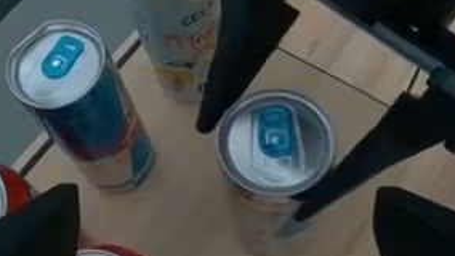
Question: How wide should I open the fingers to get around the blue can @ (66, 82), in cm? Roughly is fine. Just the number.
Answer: 5

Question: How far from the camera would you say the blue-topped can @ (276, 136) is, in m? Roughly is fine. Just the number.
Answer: 0.23

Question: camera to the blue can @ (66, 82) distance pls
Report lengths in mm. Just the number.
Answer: 256

